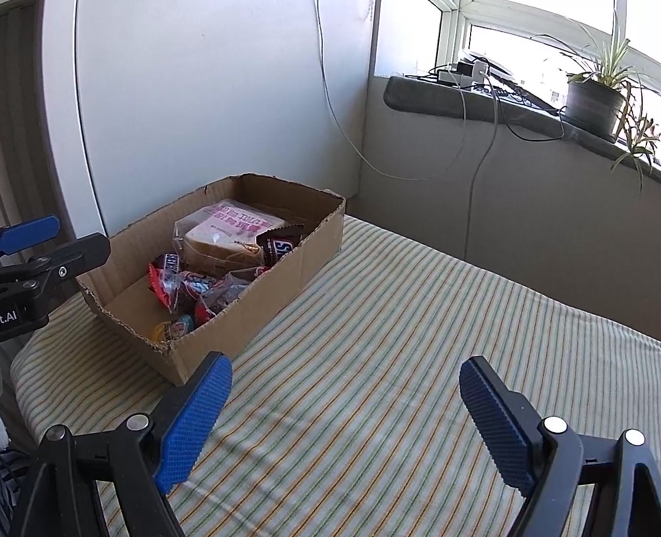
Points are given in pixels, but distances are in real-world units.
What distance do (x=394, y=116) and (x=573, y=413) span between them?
25.83 inches

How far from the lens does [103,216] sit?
29.7 centimetres

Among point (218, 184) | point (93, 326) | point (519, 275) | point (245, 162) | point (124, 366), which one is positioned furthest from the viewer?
point (519, 275)

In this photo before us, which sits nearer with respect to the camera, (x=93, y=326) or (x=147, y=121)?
(x=93, y=326)

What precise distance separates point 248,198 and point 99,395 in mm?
304

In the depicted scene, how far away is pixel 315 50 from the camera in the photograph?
1.537 ft

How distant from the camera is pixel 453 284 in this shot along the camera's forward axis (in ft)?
1.073

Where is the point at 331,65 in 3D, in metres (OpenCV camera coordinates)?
(-0.002, -0.387, 0.522)

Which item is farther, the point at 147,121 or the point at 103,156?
the point at 147,121

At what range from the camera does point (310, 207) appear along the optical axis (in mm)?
373

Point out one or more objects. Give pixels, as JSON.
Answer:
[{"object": "dark grey window ledge", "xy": [487, 104]}]

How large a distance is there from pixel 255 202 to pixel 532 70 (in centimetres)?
127.2

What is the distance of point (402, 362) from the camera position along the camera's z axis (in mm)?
246

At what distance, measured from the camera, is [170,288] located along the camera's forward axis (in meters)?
0.239

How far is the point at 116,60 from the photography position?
0.226m

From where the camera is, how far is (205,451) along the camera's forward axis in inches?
6.75

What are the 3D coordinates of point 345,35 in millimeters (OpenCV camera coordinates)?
(24, -461, 510)

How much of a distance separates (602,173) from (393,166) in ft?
1.561
